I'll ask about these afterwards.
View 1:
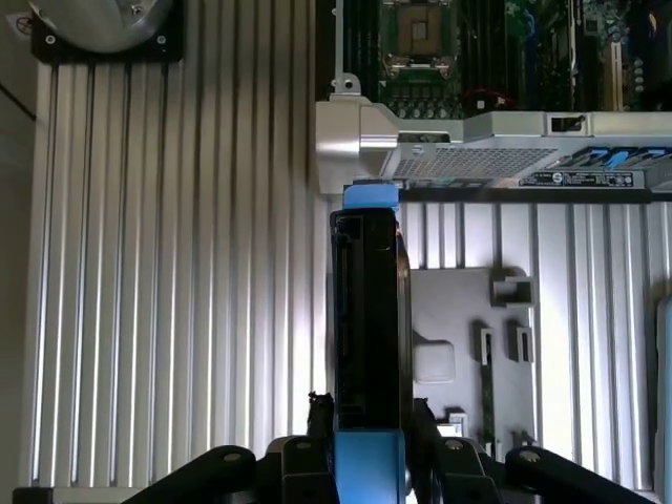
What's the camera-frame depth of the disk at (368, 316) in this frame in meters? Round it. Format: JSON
{"answer_m": 0.12}
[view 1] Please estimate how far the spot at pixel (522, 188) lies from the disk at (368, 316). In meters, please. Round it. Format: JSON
{"answer_m": 0.36}
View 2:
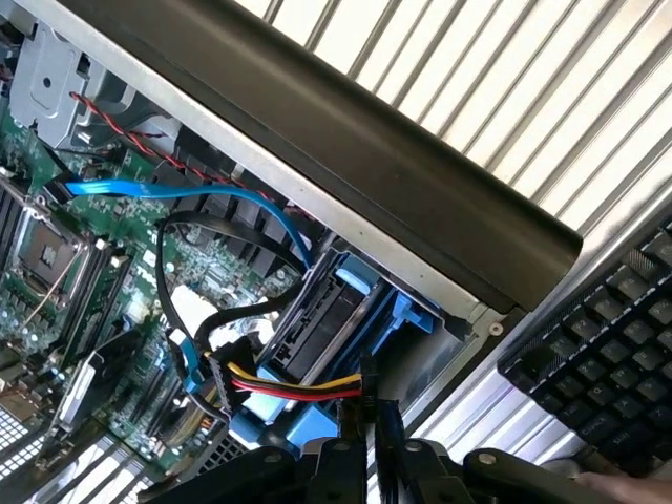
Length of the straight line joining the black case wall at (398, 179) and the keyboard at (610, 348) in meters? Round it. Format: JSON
{"answer_m": 0.22}
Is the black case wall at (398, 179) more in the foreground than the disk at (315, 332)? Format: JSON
{"answer": true}
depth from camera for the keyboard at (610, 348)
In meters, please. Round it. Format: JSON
{"answer_m": 0.27}
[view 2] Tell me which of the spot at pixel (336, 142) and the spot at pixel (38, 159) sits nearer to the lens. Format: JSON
{"answer": "spot at pixel (336, 142)"}
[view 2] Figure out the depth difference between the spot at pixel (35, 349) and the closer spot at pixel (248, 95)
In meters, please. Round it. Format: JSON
{"answer_m": 0.29}
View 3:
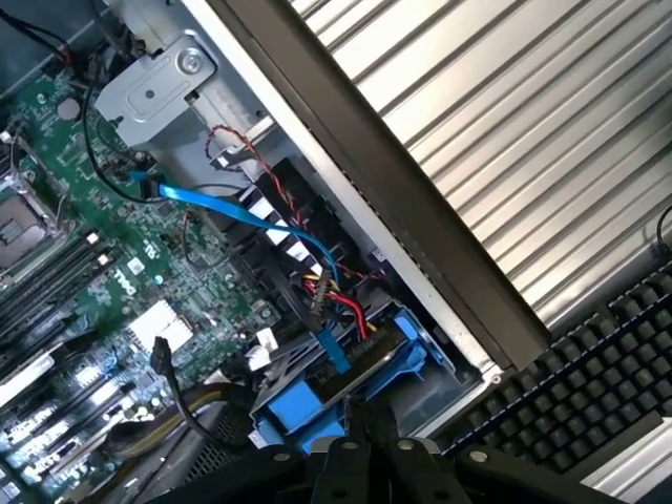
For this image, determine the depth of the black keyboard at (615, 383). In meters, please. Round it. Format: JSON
{"answer_m": 0.38}
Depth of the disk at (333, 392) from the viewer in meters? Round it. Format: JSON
{"answer_m": 0.25}
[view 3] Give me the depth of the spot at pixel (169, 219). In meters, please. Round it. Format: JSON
{"answer_m": 0.38}
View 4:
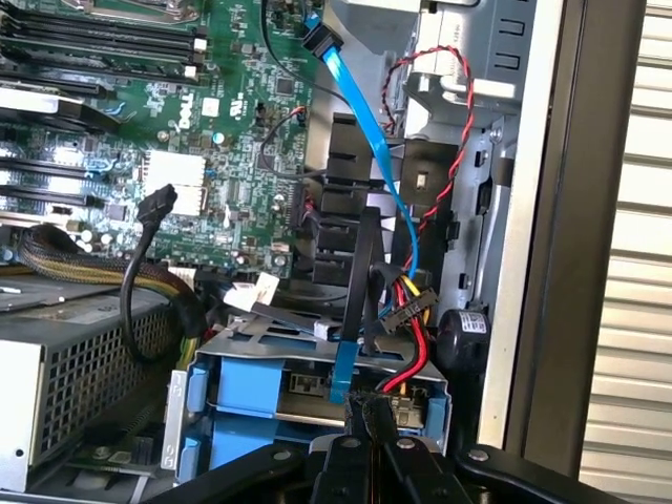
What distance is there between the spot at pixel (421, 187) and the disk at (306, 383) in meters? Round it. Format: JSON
{"answer_m": 0.12}
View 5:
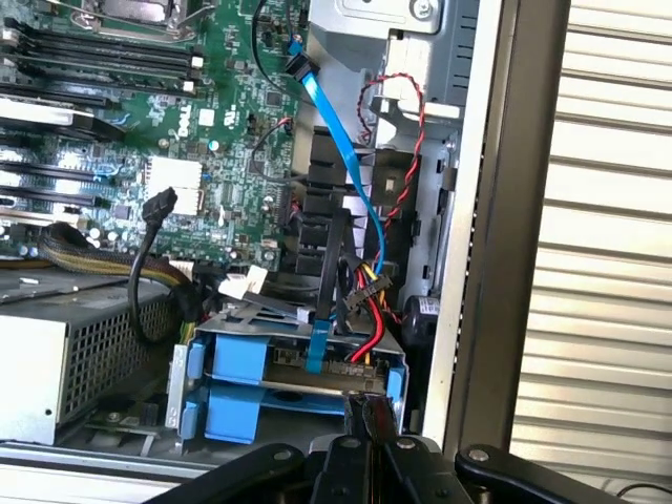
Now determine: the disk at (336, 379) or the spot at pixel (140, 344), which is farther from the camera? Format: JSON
{"answer": "spot at pixel (140, 344)"}
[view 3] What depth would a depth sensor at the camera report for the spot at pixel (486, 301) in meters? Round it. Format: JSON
{"answer_m": 0.23}
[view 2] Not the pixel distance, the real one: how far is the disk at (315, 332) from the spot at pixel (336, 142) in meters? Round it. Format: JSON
{"answer_m": 0.09}
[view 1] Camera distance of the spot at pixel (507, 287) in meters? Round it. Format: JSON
{"answer_m": 0.41}
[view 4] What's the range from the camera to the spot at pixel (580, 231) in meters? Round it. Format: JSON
{"answer_m": 0.16}
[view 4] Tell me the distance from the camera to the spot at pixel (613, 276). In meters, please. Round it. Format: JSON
{"answer_m": 0.34}
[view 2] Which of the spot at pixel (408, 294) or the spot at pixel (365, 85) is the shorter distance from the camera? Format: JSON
{"answer": "spot at pixel (408, 294)"}
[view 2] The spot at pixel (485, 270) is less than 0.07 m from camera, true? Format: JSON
{"answer": false}
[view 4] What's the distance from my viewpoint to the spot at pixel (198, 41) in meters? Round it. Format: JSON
{"answer_m": 0.29}
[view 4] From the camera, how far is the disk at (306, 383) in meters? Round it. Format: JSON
{"answer_m": 0.18}
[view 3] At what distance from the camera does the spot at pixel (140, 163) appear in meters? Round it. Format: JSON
{"answer_m": 0.36}
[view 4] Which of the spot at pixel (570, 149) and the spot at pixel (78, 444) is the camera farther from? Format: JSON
{"answer": "spot at pixel (78, 444)"}
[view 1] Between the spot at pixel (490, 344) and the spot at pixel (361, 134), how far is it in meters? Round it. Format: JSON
{"answer_m": 0.25}
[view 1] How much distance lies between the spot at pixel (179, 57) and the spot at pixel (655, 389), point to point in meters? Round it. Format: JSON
{"answer_m": 0.61}
